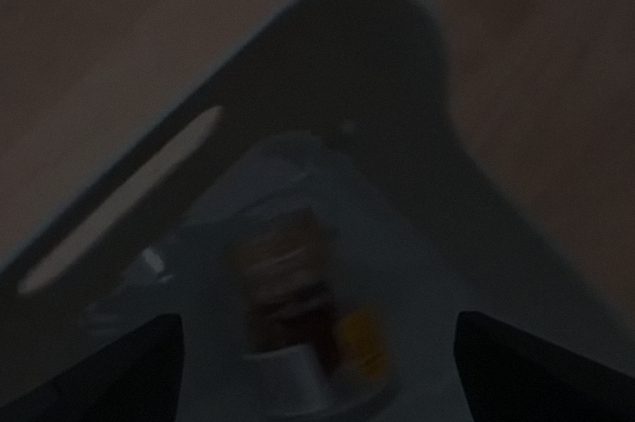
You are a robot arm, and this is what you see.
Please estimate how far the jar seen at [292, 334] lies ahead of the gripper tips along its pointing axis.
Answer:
Around 1.4 inches.
